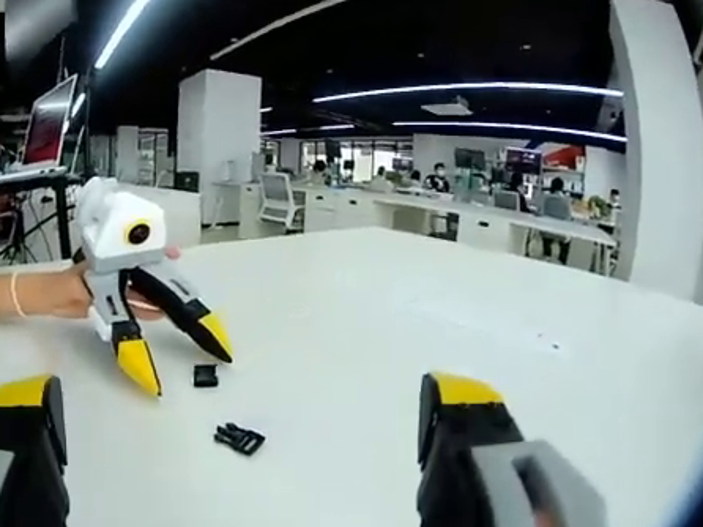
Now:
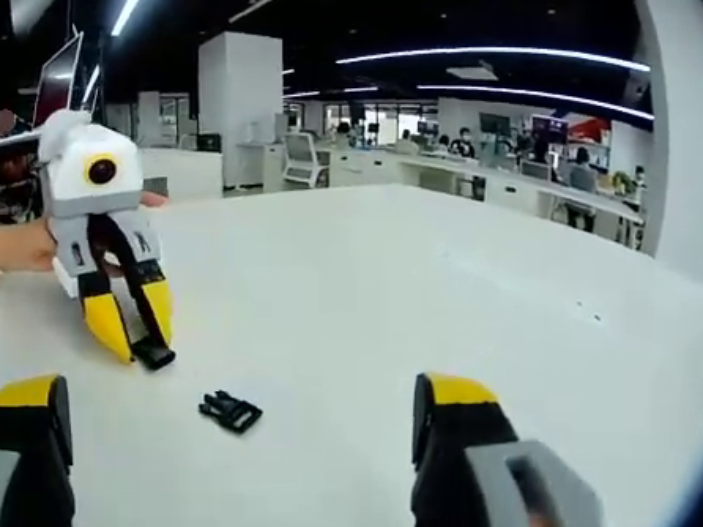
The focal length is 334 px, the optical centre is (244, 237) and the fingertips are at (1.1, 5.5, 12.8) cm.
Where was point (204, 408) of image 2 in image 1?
[218, 437]
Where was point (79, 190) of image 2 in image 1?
[118, 249]
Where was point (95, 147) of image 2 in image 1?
[133, 213]
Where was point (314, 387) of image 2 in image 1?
[308, 417]
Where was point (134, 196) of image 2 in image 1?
[160, 251]
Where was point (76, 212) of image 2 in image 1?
[114, 268]
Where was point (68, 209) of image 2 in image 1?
[107, 265]
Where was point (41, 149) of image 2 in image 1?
[79, 210]
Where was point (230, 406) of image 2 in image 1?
[239, 435]
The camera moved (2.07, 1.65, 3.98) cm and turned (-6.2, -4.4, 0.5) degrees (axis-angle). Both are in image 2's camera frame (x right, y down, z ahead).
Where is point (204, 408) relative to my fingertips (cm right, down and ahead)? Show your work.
Match in image 1: (218, 437)
Lens distortion: noticeable, but triangulation still works here
Corrected for the turn = (218, 437) rotated by (6.2, 4.4, -0.5) degrees = (246, 390)
Shift in x = 246 - 204 = 42 px
Pixels from centre = 246 - 244 = 2 px
Depth = (focal length × move right - pixels from centre × move ahead) / shift = (334 × 2.07 - 2 × 3.98) / 42 = (691.38 - 7.96) / 42 = 683.42 / 42 = 16.3 cm
Right of the camera ≈ -2.2 cm
Down from the camera ≈ 9.3 cm
Offset = (right, down, depth) - fingertips = (-2.2, 9.3, 16.3) - (1.1, 5.5, 12.8) = (-3.3, 3.8, 3.5) cm
Between the fingers? no
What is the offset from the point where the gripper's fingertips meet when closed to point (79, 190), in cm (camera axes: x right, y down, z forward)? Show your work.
Match in image 1: (118, 249)
Lens distortion: too large to triangulate
Depth ≈ 23.8 cm
Right of the camera ≈ -12.9 cm
Down from the camera ≈ -3.7 cm
Offset = (right, down, depth) - fingertips = (-12.9, -3.7, 23.8) - (1.1, 5.5, 12.8) = (-14.0, -9.2, 11.0) cm
Between the fingers? no
